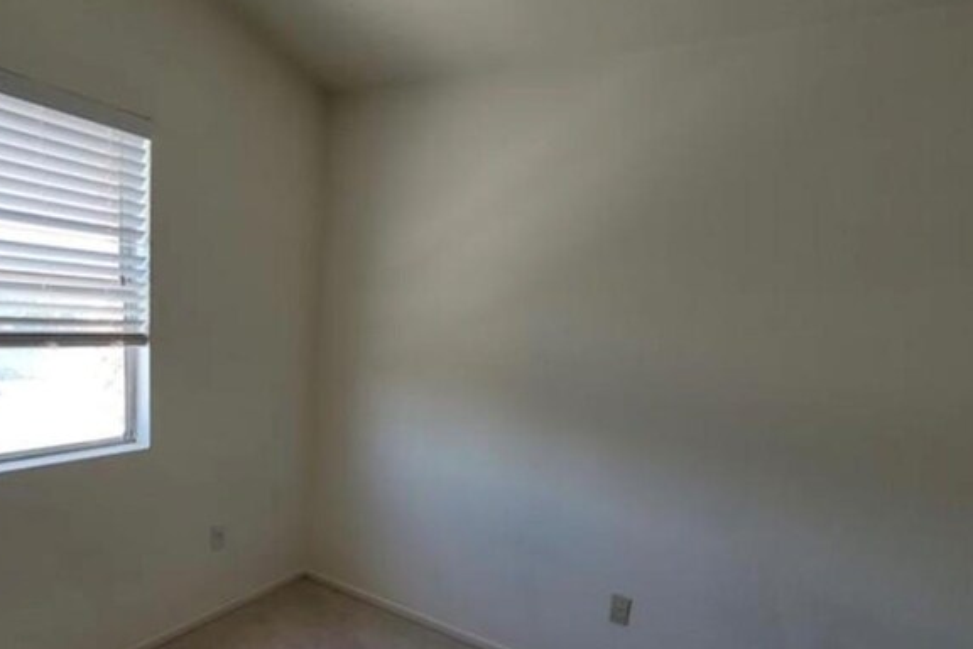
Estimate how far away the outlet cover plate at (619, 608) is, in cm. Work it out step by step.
Endpoints: (620, 594), (621, 626)
True size ≈ 12.4 cm
Apparent size = √((621 - 620)² + (626 - 594)²) = 32 px
Focal length ≈ 600 px
Depth = focal length × true size / apparent size = 600 × 12.4 / 32 = 232.5 cm
